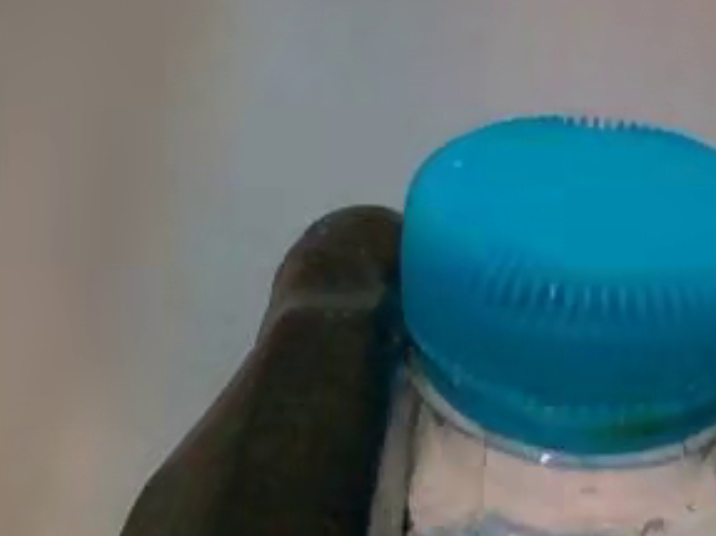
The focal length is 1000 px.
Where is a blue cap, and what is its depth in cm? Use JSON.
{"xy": [590, 285], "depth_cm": 7.0}
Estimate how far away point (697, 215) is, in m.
0.08
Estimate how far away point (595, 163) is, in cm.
8.1
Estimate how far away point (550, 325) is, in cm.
7.0
